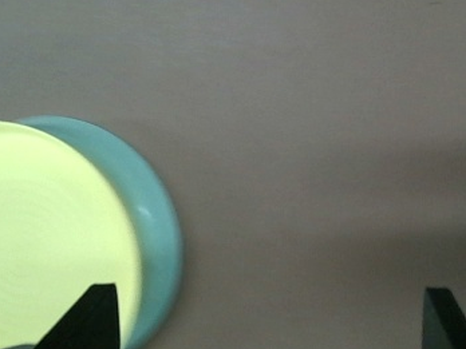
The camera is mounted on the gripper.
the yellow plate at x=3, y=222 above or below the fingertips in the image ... above
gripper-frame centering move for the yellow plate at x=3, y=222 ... left 0.192 meters and down 0.035 meters
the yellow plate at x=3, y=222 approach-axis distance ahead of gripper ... 0.177 meters
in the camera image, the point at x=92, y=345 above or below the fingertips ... below
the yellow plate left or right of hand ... left
